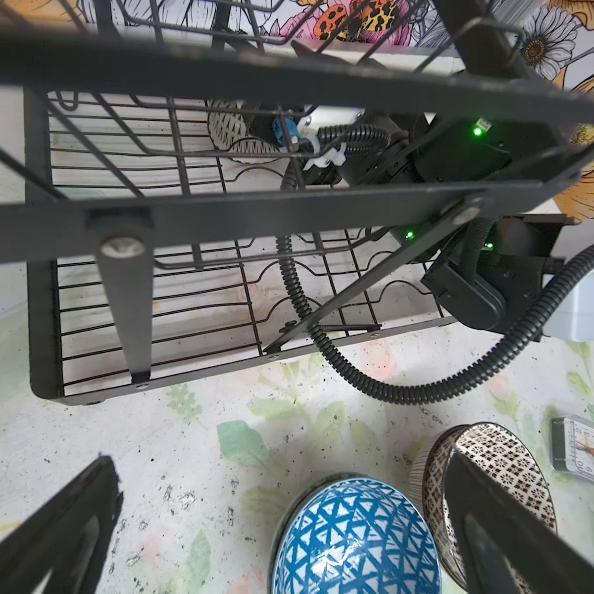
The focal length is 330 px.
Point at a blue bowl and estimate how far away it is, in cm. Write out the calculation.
Location: (356, 539)
Endpoints: (281, 535), (431, 535)
Size in the image = 431 - 281 = 150 px
Actual size ≈ 10.6 cm
Depth = focal length · actual size / size in the image = 330 · 10.6 / 150 = 23.3 cm
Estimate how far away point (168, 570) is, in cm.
24.2
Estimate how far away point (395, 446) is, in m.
0.33
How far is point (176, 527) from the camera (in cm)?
25.2
